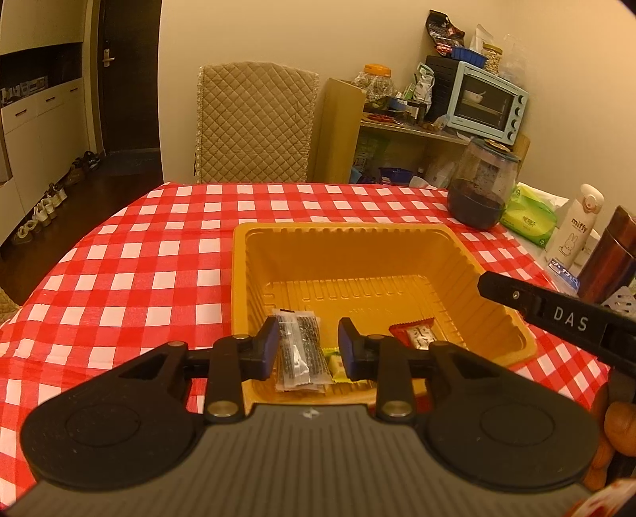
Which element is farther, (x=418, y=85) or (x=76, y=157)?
(x=76, y=157)

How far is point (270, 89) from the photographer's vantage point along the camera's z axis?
3.139ft

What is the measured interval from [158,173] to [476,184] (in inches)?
95.47

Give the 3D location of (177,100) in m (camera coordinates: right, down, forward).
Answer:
(-0.580, -0.656, 1.080)

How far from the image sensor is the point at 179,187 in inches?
19.90

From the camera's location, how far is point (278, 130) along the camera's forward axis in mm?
1046

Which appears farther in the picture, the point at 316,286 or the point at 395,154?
the point at 395,154

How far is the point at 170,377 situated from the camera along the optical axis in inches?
2.79

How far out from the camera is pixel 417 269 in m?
0.388

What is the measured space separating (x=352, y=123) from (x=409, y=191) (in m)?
0.476

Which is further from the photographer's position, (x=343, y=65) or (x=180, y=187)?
(x=343, y=65)

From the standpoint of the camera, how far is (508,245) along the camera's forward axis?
0.498 m

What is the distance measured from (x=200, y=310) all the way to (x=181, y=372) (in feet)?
0.767

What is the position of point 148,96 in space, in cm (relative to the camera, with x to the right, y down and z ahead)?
(-155.9, -149.6, 226.2)

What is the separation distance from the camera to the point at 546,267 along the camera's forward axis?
422 millimetres

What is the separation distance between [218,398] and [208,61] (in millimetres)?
1322

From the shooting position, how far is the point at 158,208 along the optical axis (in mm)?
446

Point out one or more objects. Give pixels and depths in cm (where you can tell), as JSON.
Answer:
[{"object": "white miffy bottle", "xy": [574, 226]}, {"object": "dark glass jar", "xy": [482, 186]}, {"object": "orange plastic tray", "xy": [357, 254], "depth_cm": 35.9}, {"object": "brown flask", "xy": [608, 254]}, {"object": "quilted chair", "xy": [254, 123], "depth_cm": 100.8}, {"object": "green tissue pack", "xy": [528, 214], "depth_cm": 53.3}]
